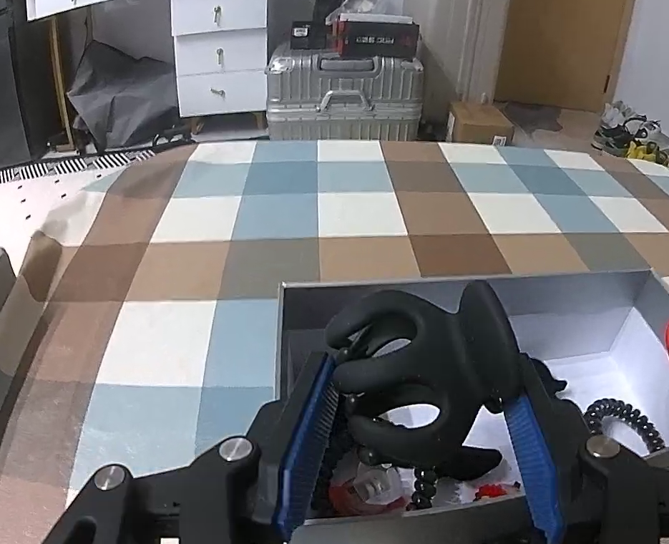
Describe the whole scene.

A gripper with blue pads holds a black, curved, pronged object over an open box on a checked tablecloth. The box holds black coiled items and some red pieces. Behind the table are a silver case, white drawers, a cardboard box and some shoes on the floor.

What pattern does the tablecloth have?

The tablecloth has a checked pattern of blue, white and brown squares.

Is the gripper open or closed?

Partly open, around a black object.

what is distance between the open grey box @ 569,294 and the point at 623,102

230.8 centimeters

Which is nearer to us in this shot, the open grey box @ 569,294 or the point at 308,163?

the open grey box @ 569,294

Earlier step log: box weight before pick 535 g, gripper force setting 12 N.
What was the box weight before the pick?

The box weight before the pick was 535 g.

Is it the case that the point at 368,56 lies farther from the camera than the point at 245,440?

yes

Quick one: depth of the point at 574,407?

8.1 centimeters

